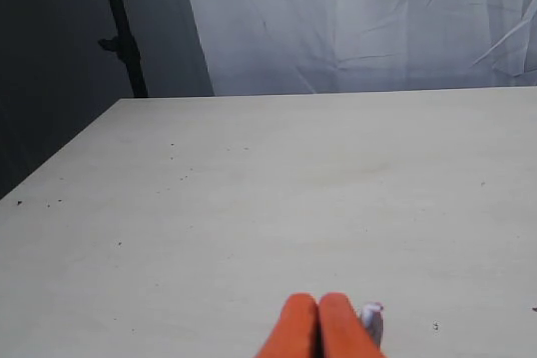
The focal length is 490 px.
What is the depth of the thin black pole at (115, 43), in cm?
73.5
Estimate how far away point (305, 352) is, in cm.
8.8
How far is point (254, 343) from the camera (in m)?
0.327
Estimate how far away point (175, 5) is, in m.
0.706
